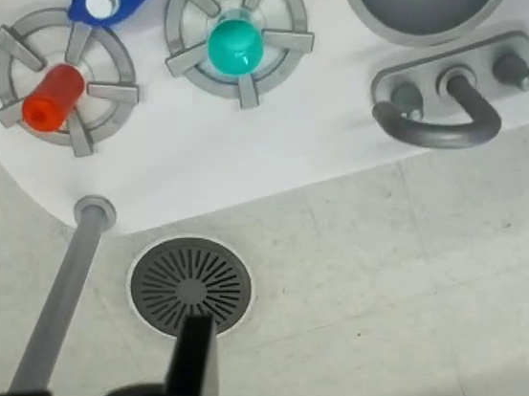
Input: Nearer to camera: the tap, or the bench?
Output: the tap
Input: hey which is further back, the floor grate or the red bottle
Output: the floor grate
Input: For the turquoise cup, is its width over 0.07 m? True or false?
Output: false
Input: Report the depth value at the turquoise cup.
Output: about 0.572 m
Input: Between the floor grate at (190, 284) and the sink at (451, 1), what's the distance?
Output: about 0.763 m
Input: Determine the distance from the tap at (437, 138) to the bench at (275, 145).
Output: about 0.207 m
